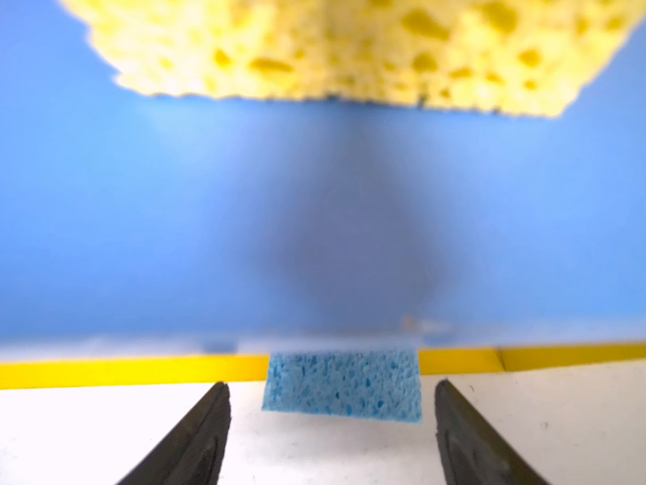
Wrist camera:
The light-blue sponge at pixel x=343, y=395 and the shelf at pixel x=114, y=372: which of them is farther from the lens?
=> Ranking the light-blue sponge at pixel x=343, y=395 and the shelf at pixel x=114, y=372 by depth, the farther comes out as the shelf.
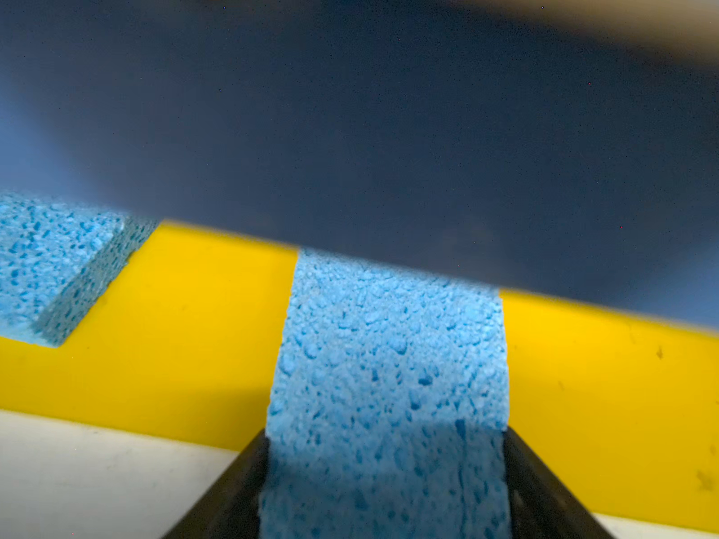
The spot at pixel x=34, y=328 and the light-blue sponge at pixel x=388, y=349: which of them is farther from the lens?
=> Ranking the spot at pixel x=34, y=328 and the light-blue sponge at pixel x=388, y=349 by depth, the farther comes out as the spot at pixel x=34, y=328.
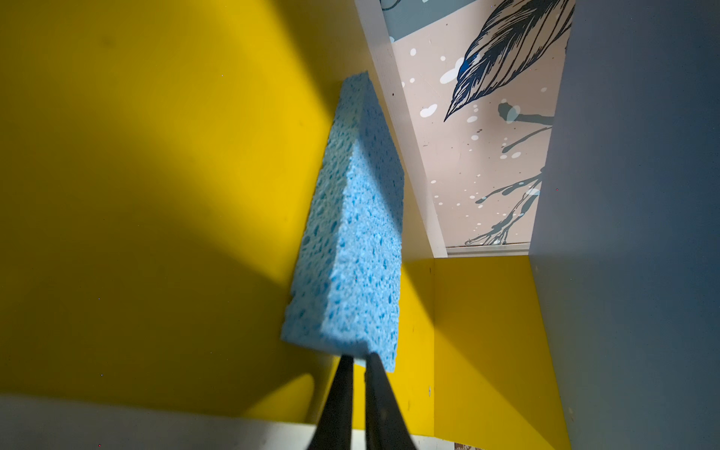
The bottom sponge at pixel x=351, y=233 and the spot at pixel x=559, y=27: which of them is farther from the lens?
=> Ranking the bottom sponge at pixel x=351, y=233 and the spot at pixel x=559, y=27 by depth, the farther comes out as the spot at pixel x=559, y=27.
